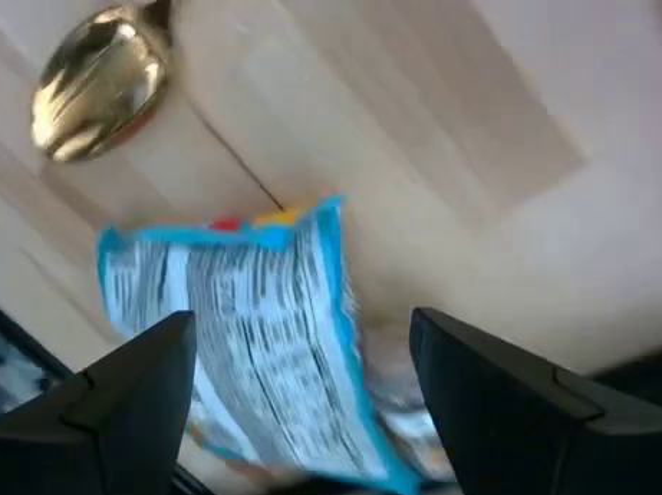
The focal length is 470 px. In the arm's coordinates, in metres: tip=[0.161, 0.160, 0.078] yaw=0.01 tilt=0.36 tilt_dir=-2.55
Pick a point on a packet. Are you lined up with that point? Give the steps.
Packet: at (244, 337)
Spot straight below the gripper: (363, 193)
Offset right in the image: about -0.030 m
Offset up in the image: about -0.039 m
Image right, in the arm's axes = (cos(yaw), sin(yaw)) = (cos(0.01), sin(0.01)) = (1.000, 0.010)
Image up, in the arm's axes = (-sin(yaw), cos(yaw)) = (-0.010, 1.000)
Move = offset right * image right + offset up * image up = -0.030 * (1.000, 0.010) + (-0.039) * (-0.010, 1.000) = (-0.030, -0.039) m
Goal = tip + move = (0.161, 0.160) + (-0.030, -0.039) = (0.131, 0.121) m
Distance to move = sqrt((-0.030)^2 + (-0.039)^2) = 0.049 m
Lined up (within 0.02 m)? 0.049 >= 0.02, so no
